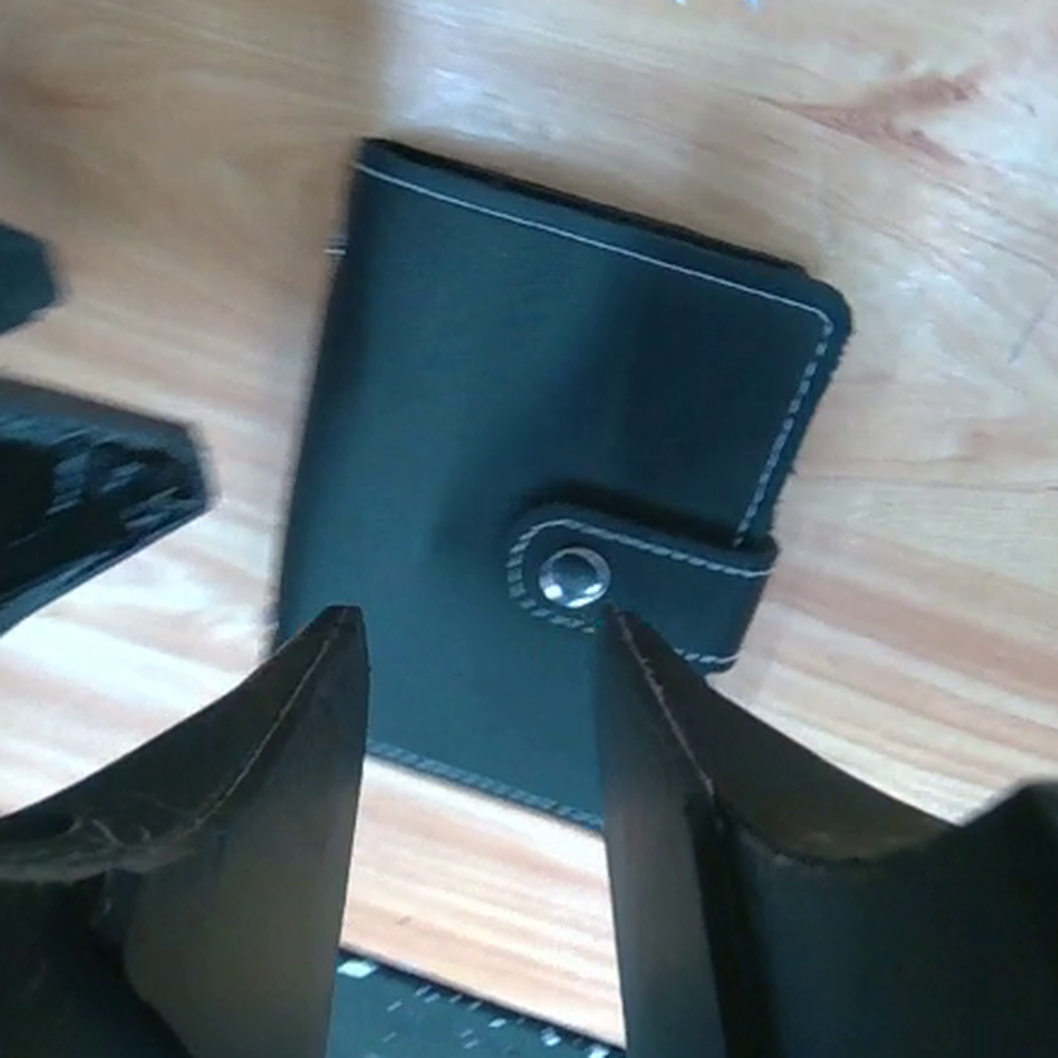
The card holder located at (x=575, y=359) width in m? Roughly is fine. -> 0.08 m
